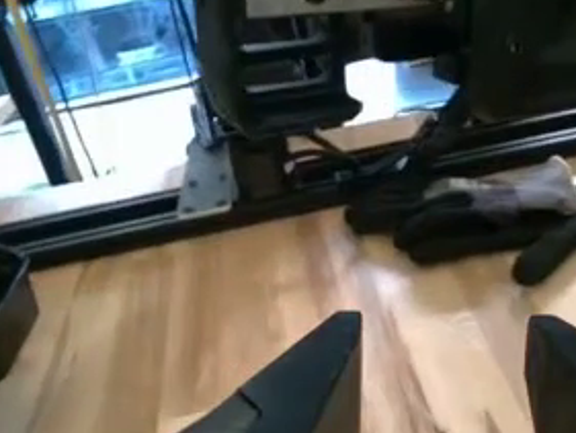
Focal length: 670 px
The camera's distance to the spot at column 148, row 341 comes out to fifty-one centimetres.
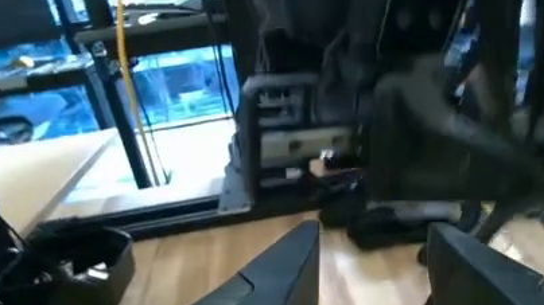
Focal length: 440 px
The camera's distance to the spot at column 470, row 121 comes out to nineteen centimetres.
